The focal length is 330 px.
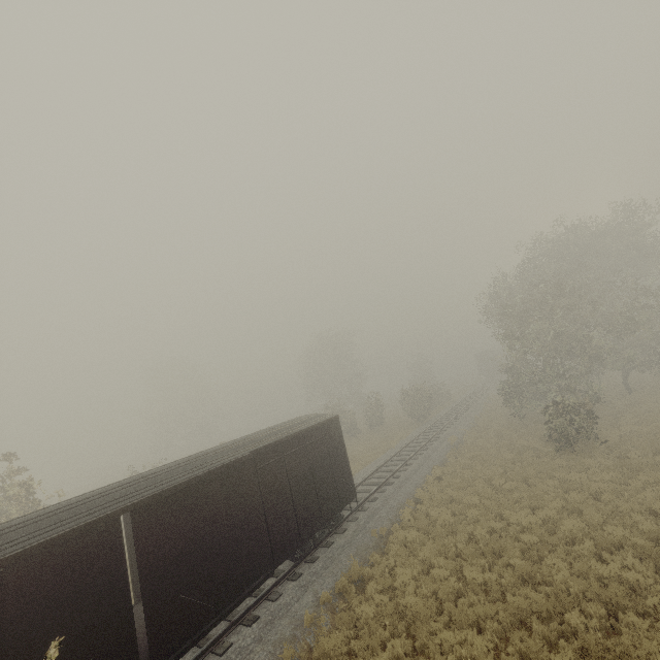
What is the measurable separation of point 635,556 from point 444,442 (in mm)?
15515

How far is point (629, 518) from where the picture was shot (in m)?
10.7

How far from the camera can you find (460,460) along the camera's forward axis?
21.0 meters

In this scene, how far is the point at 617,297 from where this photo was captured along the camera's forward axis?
78.4 ft

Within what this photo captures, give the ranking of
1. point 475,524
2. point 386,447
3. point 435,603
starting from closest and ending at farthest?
point 435,603, point 475,524, point 386,447

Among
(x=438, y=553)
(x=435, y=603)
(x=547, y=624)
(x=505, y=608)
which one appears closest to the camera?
(x=547, y=624)

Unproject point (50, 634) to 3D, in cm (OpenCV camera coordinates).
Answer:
(-513, 558, 605)

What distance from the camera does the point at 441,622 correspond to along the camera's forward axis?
8773 millimetres

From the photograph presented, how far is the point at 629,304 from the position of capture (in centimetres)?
2439

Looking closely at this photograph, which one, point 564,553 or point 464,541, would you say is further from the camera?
point 464,541

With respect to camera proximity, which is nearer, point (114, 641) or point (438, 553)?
point (114, 641)

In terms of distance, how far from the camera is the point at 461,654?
7746 mm

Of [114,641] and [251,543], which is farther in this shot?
[251,543]

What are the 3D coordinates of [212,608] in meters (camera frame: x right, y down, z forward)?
(-3.00, 7.15, 8.45)

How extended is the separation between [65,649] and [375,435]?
100.0ft

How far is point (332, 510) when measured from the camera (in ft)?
43.2

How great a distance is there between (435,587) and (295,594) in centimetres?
449

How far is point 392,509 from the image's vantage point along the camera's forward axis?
51.2ft

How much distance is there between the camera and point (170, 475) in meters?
9.06

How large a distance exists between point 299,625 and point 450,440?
18456 millimetres
